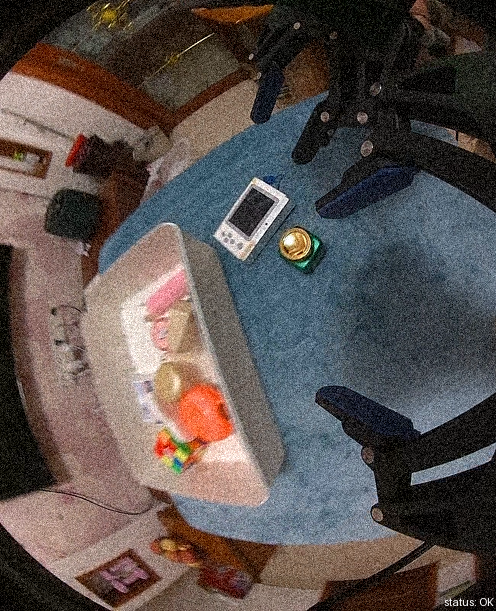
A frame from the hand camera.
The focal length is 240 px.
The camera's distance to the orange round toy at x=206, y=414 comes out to 24.9 cm.
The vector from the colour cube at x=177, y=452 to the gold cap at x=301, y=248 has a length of 29.7 cm.
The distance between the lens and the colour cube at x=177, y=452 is 26.0 cm.
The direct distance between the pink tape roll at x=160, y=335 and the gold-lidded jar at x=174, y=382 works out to 7.8 cm.
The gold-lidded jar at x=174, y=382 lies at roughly 26.6 cm from the camera.
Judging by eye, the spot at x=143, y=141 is 115.8 cm from the camera.
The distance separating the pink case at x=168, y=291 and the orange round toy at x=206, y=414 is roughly 16.5 cm.
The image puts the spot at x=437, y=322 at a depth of 18.8 cm.
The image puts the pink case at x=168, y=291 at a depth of 30.1 cm.
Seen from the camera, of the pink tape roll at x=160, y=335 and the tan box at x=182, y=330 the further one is the pink tape roll.
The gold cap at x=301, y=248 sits 21.0 cm from the camera.
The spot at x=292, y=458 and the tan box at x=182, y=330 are 21.2 cm apart.
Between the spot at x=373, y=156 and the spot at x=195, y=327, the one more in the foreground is the spot at x=373, y=156.
